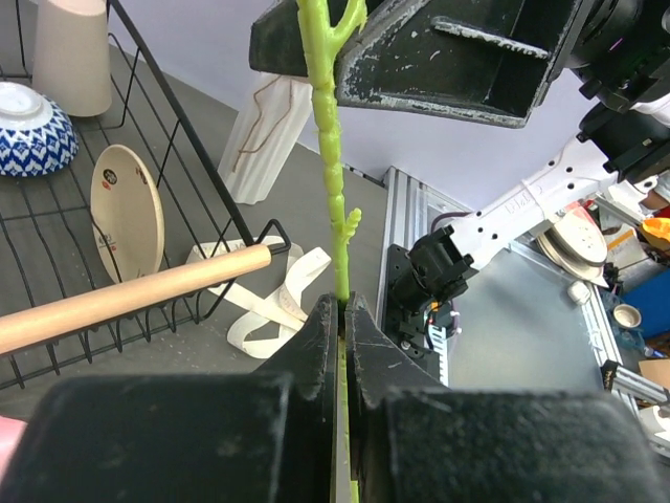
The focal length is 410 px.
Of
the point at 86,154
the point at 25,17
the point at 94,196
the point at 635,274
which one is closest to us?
the point at 94,196

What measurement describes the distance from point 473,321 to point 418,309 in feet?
0.48

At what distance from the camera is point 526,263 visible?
88.8 cm

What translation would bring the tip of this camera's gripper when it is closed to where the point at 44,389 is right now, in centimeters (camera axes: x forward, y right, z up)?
(21.9, -27.0, -10.6)

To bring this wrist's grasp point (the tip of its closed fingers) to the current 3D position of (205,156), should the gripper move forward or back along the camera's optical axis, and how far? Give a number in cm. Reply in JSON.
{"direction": "forward", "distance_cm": 25.6}

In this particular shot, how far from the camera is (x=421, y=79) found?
118 millimetres

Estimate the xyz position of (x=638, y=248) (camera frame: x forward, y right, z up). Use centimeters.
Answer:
(263.0, 193.7, 2.2)

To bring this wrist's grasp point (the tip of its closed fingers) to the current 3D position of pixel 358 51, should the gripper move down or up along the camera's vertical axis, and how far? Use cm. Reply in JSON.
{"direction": "up", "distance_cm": 6.7}

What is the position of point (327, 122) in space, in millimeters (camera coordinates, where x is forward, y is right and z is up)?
(99, -3, 31)

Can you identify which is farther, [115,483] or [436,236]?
[436,236]

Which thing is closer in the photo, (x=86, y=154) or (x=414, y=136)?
(x=86, y=154)

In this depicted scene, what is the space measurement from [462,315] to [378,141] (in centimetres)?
37.0

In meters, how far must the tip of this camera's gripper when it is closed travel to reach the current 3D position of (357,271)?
0.49

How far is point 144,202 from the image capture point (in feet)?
1.27

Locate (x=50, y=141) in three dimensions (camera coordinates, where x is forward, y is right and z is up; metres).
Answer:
(0.445, -0.319, 0.121)

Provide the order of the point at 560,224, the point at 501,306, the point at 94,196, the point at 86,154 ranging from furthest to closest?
the point at 560,224
the point at 501,306
the point at 86,154
the point at 94,196

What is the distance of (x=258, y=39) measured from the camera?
0.12 meters

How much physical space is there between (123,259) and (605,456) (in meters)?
0.48

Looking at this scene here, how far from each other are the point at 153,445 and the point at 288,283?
1.687 ft

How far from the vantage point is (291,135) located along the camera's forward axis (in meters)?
0.52

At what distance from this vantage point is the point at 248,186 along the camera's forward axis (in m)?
0.57

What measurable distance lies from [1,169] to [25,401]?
245 millimetres

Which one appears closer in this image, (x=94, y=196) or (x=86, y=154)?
(x=94, y=196)

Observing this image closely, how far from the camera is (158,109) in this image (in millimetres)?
612

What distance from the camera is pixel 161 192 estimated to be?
543 millimetres

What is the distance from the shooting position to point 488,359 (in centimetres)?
66.8

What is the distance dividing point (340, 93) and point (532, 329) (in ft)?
2.57
